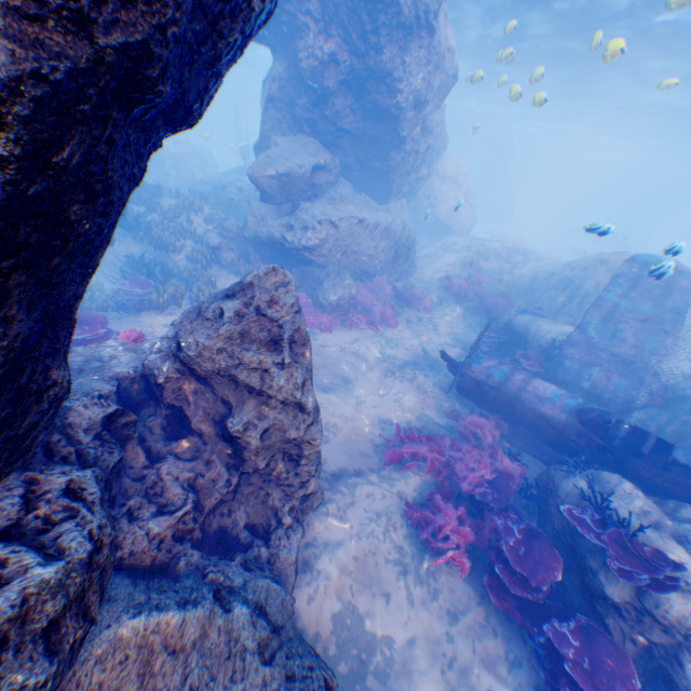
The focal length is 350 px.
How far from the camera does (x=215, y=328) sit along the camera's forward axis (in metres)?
4.50

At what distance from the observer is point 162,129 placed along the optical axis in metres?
2.79

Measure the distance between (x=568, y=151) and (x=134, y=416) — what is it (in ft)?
306

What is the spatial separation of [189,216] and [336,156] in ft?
23.3

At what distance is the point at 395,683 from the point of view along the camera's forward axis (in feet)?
16.2

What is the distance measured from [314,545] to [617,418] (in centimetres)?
714

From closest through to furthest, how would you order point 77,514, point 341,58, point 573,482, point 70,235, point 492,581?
1. point 70,235
2. point 77,514
3. point 492,581
4. point 573,482
5. point 341,58

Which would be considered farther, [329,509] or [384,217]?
[384,217]

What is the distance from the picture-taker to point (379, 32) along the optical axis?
10.9 meters

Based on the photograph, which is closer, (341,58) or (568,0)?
(341,58)

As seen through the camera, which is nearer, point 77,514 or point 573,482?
point 77,514

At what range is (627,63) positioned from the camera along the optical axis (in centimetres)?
2133

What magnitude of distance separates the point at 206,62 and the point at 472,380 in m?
9.06

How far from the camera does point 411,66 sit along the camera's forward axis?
1151 centimetres

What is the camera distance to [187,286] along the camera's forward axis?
1294cm

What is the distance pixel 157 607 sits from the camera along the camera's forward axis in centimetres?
308

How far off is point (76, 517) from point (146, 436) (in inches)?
95.6

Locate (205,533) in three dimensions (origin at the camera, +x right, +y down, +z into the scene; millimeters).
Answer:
(-1848, 2490, 4566)

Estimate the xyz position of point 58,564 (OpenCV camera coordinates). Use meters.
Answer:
(-1.82, 1.39, 2.20)

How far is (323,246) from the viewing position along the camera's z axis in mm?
12508

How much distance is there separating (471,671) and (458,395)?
662 cm

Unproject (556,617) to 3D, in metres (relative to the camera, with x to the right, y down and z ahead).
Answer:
(3.47, 4.46, 5.67)

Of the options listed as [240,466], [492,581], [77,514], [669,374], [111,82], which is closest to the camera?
[111,82]
